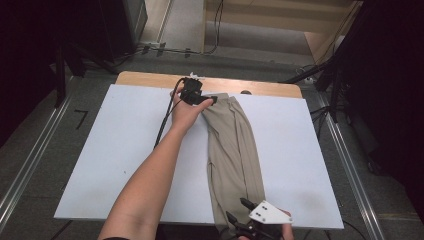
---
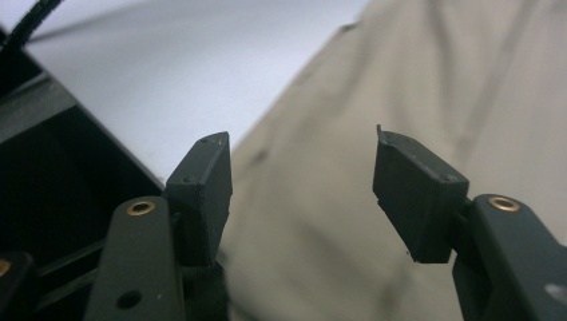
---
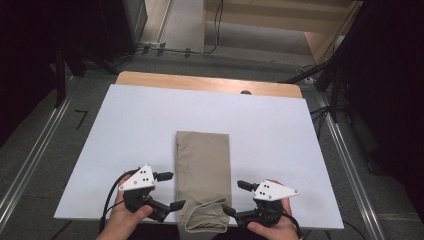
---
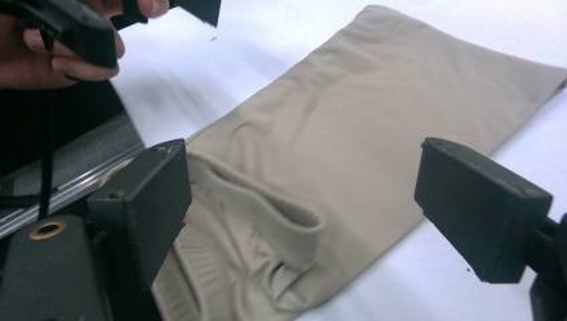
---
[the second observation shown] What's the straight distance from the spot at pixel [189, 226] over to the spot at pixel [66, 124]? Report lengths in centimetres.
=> 35.5cm
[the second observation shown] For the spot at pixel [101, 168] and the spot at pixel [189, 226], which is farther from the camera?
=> The spot at pixel [101, 168]
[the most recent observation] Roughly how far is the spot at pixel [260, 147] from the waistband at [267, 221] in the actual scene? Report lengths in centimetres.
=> 7.0cm
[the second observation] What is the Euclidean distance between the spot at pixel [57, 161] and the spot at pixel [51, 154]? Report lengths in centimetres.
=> 1.3cm
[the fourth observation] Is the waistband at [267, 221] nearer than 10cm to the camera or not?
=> No
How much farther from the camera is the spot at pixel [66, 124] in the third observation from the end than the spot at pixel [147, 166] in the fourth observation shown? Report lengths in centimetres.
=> 26.1cm
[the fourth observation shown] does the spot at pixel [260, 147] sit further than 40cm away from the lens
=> No
